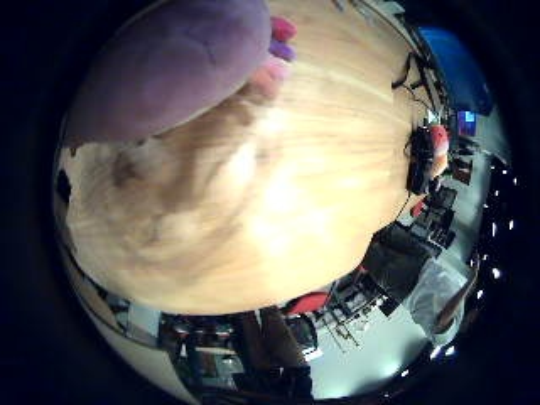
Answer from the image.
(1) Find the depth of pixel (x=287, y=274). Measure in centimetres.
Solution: 14.9 centimetres
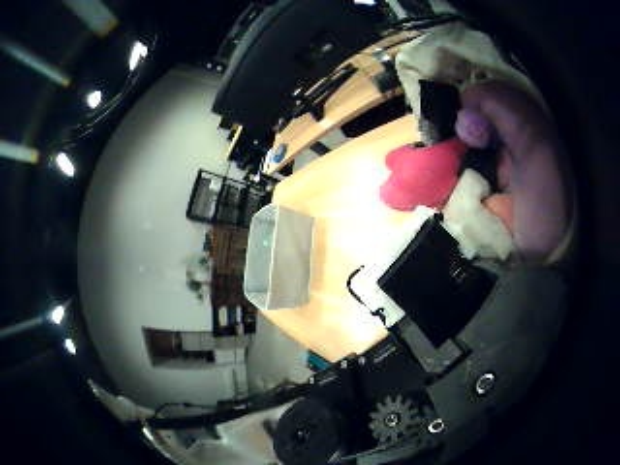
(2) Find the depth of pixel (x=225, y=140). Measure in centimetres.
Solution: 275.2 centimetres
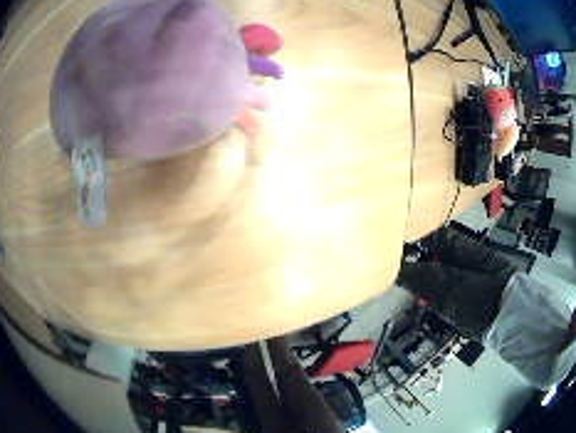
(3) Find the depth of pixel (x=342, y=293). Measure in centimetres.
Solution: 26.2 centimetres
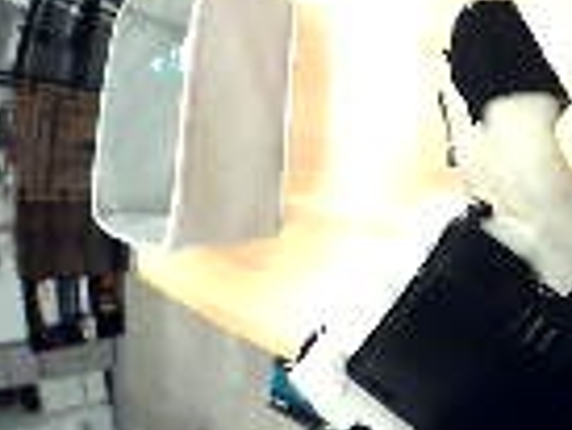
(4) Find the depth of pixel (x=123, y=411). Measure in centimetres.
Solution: 273.0 centimetres
